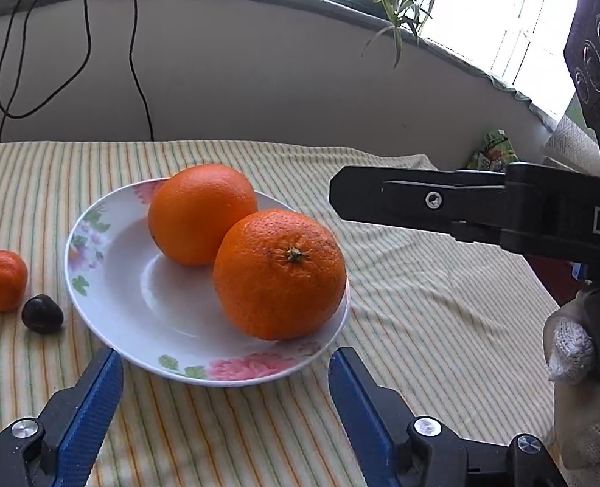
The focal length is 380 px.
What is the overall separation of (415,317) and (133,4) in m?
0.47

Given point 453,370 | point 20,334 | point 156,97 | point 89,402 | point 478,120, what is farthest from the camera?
point 478,120

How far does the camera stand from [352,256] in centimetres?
32.4

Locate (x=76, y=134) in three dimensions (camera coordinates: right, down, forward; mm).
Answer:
(-308, -161, 445)

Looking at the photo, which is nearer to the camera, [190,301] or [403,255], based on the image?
[190,301]

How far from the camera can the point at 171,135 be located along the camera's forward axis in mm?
529

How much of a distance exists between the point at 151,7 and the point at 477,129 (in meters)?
0.77

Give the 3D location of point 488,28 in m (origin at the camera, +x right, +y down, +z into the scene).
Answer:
(1.088, -1.144, 1.606)

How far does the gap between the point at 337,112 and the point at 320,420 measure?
0.55 m

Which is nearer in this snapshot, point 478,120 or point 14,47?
point 14,47

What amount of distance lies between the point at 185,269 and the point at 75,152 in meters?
0.19

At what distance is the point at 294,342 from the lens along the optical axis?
0.664 ft

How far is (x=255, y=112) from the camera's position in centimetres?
56.5

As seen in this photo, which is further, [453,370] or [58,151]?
[58,151]

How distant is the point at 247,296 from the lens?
0.598 feet

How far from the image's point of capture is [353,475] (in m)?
0.17

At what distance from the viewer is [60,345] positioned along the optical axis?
0.558ft

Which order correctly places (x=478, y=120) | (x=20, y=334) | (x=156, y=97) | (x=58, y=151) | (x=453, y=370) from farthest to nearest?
(x=478, y=120) > (x=156, y=97) > (x=58, y=151) > (x=453, y=370) > (x=20, y=334)

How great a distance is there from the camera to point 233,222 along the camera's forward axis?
0.739 ft

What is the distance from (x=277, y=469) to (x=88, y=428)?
12.0 cm

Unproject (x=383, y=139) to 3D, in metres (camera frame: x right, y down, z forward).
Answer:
(0.172, -0.207, 0.723)

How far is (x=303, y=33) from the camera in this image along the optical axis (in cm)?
50.9

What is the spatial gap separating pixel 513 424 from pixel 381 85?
0.58 meters
